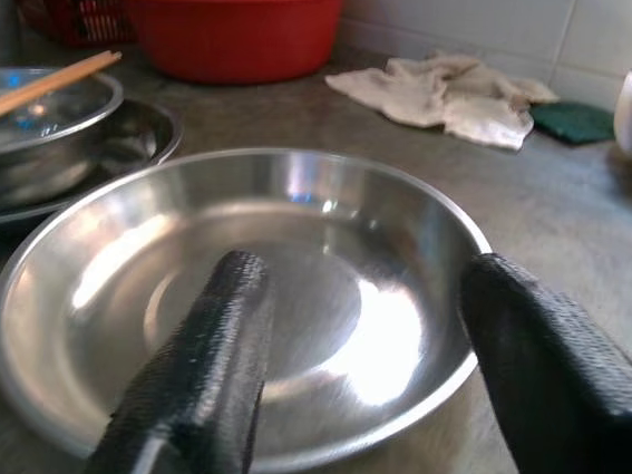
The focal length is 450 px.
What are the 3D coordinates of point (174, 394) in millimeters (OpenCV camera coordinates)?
(-18, 20, 59)

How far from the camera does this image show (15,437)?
0.15 meters

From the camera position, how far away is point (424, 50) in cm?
54.2

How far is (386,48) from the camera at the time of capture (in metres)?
0.58

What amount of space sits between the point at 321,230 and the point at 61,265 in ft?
0.39

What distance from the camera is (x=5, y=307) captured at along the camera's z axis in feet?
0.51

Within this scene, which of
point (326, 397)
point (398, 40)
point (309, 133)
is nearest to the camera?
point (326, 397)

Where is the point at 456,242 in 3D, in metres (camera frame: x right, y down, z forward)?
(0.060, 0.002, 0.191)

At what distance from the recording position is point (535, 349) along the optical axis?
67 millimetres

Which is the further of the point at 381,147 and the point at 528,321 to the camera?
the point at 381,147

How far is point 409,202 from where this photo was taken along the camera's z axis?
0.713ft

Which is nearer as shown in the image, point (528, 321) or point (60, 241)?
point (528, 321)

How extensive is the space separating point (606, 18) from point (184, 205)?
40.8 centimetres

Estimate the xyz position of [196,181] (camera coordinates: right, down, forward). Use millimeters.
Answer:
(-62, -29, 238)

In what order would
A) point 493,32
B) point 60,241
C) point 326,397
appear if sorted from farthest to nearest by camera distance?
point 493,32
point 60,241
point 326,397

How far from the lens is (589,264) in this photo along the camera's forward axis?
23.3cm

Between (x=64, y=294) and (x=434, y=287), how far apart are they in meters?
0.15

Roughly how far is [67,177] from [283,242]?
0.417 ft

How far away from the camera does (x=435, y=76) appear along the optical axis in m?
0.47

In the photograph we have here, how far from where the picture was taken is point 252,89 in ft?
1.49

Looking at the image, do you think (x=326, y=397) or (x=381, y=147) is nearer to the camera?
(x=326, y=397)

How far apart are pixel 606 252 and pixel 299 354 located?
0.596 ft
